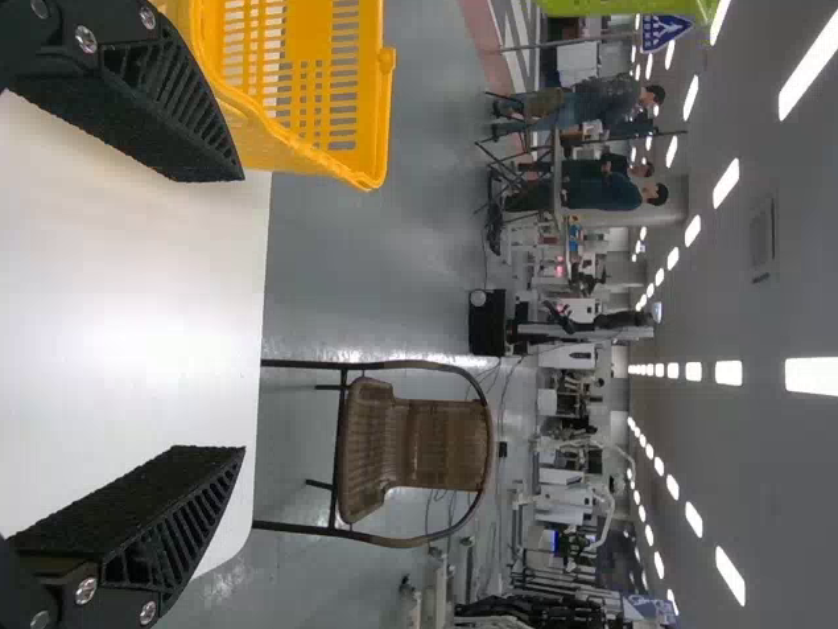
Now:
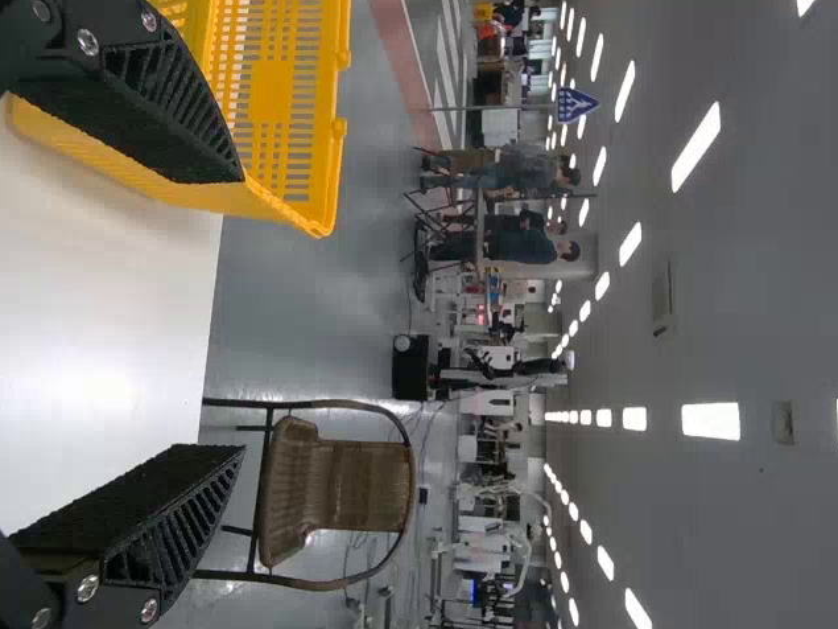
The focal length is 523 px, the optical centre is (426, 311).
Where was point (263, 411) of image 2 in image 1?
[337, 372]
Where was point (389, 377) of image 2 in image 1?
[466, 332]
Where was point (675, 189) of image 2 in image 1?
[781, 117]
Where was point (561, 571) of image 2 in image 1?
[646, 524]
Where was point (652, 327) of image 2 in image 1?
[751, 274]
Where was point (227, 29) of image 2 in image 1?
out of view
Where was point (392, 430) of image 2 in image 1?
[469, 387]
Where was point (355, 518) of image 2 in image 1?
[433, 476]
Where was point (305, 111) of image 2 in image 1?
[348, 44]
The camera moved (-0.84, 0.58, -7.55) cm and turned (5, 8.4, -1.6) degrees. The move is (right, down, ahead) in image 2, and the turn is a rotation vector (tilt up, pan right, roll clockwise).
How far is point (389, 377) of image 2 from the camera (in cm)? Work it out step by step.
In image 1: (466, 332)
Lens distortion: small
With the camera's turn undone = (466, 332) rotated by (-5, -8.4, 1.6) degrees = (388, 378)
Disparity in x = 388 - 389 = -1 px, too small to triangulate
Depth by eye ≈ 457.0 cm
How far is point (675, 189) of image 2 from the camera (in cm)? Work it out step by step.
In image 1: (781, 117)
Lens distortion: small
With the camera's turn undone = (781, 117) rotated by (-5, -8.4, 1.6) degrees = (675, 189)
Disparity in x = 675 - 675 = 0 px, too small to triangulate
Depth by eye ≈ 510.8 cm
